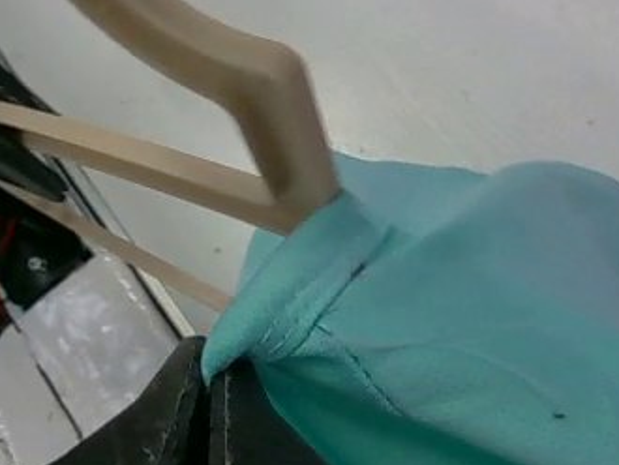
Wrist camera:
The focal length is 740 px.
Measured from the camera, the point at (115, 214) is 53.0 centimeters away.
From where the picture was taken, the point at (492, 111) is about 49.3 centimeters away.
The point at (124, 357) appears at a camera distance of 49.4 centimeters.
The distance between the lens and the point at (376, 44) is 52.4 centimeters.
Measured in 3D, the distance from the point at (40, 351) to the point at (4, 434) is 6.4 centimeters.
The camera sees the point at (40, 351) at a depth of 50.9 centimeters.
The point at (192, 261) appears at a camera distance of 50.8 centimeters.
